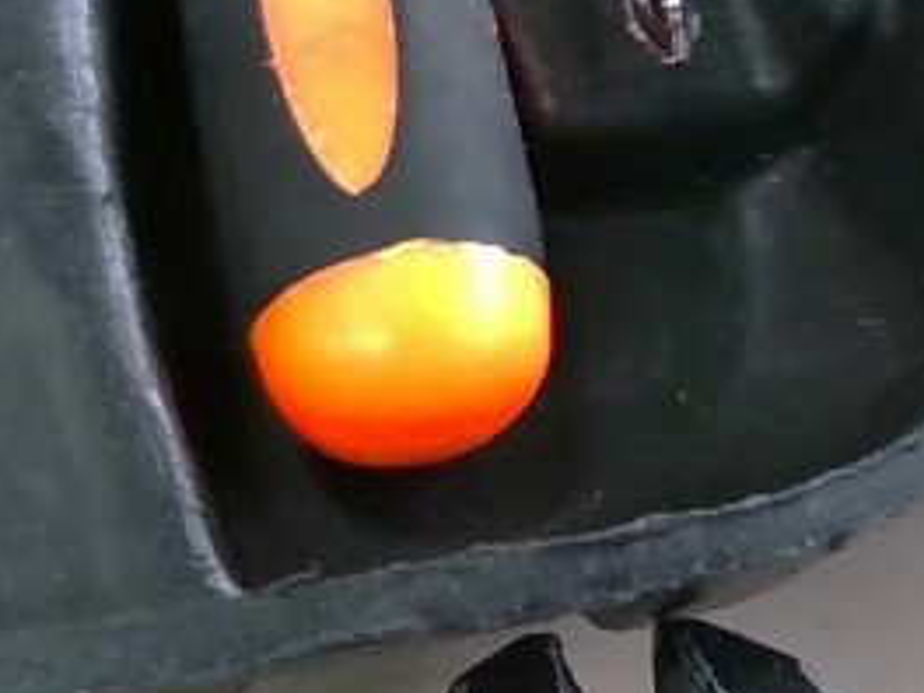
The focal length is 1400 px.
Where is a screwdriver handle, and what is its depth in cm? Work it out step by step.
Pixel: (348, 78)
Edges: (195, 93), (495, 38)
Size in the image = sqrt((495 - 195)^2 + (93 - 38)^2) = 305 px
Physical size ≈ 2.3 cm
Depth = focal length * physical size / size in the image = 1400 * 2.3 / 305 = 10.6 cm
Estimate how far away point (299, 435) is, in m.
0.102
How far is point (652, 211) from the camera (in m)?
0.115
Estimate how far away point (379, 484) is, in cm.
10.2
